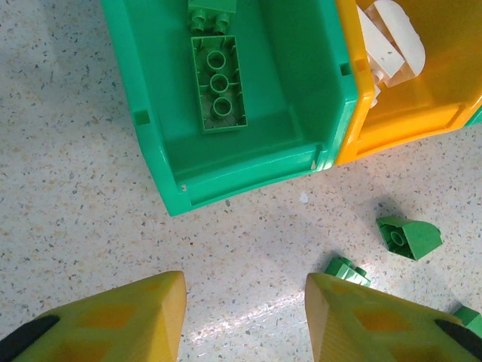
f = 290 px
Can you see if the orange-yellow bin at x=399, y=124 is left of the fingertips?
no
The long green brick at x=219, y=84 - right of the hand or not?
no
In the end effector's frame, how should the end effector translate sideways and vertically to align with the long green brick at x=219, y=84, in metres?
left 0.019m / up 0.039m
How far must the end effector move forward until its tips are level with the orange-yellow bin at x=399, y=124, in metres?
approximately 0.140m
